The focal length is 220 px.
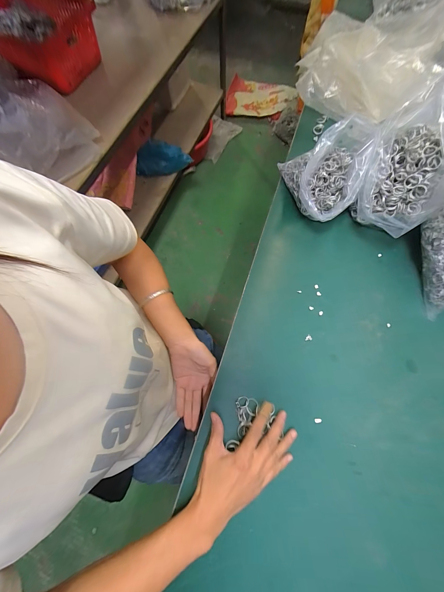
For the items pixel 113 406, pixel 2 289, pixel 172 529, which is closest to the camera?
pixel 2 289

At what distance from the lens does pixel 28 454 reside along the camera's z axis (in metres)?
0.170

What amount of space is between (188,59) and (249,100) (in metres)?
0.525

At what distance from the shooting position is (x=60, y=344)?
18.8 cm

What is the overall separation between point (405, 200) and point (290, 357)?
347mm

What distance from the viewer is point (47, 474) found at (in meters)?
0.178

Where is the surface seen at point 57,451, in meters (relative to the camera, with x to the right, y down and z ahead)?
(-0.138, 0.130, 0.183)

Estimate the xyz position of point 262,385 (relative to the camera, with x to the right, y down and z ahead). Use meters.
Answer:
(0.067, 0.150, 0.367)

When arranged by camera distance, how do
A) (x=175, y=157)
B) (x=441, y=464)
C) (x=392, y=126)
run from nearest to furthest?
(x=441, y=464)
(x=392, y=126)
(x=175, y=157)

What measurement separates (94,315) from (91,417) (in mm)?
93

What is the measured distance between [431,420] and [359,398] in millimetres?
112

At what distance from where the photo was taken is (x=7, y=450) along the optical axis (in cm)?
16.1

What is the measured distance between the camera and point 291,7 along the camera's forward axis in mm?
1493

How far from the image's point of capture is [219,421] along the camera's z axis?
0.314 metres

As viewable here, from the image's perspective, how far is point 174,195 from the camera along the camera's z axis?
52.55 inches

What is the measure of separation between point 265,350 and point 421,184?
39.1cm

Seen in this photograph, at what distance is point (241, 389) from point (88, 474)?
0.739ft

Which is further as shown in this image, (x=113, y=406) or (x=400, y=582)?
(x=400, y=582)

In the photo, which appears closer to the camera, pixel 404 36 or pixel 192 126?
pixel 404 36

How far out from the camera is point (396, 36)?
0.612 m

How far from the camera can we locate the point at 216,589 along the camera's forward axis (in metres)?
0.278

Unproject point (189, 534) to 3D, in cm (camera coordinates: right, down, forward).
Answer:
(-3.8, 27.9, 25.6)

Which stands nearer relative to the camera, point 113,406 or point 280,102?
point 113,406
